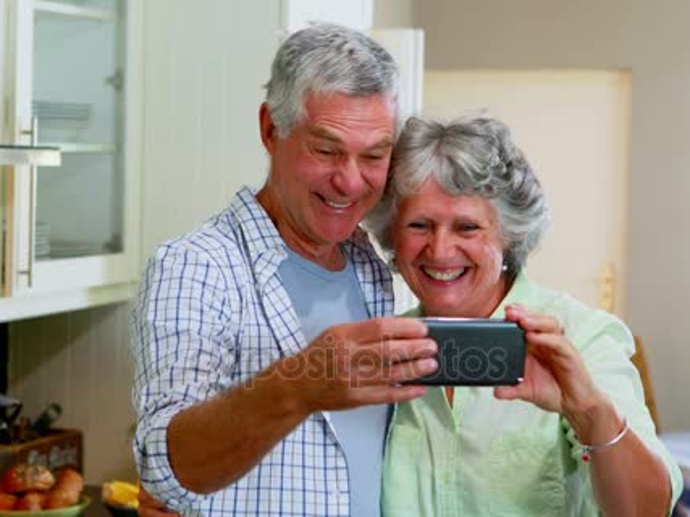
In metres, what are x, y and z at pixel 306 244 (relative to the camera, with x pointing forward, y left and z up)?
(1.71, 0.05, 0.02)

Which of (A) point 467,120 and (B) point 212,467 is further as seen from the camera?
(A) point 467,120

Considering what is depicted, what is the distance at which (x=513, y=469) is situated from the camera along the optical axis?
5.46 feet

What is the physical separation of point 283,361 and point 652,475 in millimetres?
468

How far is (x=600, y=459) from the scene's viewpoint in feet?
4.93

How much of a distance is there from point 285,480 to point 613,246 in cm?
434

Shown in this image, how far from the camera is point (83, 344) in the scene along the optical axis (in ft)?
10.7

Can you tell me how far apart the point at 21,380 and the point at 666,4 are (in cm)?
333

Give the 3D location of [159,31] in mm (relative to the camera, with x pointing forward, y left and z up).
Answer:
(3116, 417, 509)

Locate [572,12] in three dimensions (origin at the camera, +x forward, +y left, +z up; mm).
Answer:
(5662, -929, 1005)

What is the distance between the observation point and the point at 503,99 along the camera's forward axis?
5.79 meters

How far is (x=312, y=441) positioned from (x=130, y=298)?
1.64m

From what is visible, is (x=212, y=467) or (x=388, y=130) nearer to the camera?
(x=212, y=467)

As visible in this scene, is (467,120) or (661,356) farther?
(661,356)

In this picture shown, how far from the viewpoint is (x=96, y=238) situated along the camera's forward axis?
119 inches

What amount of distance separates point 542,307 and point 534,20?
4.13m

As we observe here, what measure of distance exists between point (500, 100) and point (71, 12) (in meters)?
3.19

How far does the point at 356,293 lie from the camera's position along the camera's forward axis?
177 centimetres

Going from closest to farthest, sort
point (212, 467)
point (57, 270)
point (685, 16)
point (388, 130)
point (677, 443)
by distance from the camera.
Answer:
point (212, 467) < point (388, 130) < point (57, 270) < point (677, 443) < point (685, 16)

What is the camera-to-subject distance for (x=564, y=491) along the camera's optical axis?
5.48 ft

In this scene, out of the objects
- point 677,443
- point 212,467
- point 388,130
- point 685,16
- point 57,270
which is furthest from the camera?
point 685,16

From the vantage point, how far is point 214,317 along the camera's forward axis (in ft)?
4.93

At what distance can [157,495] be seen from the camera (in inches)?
56.4
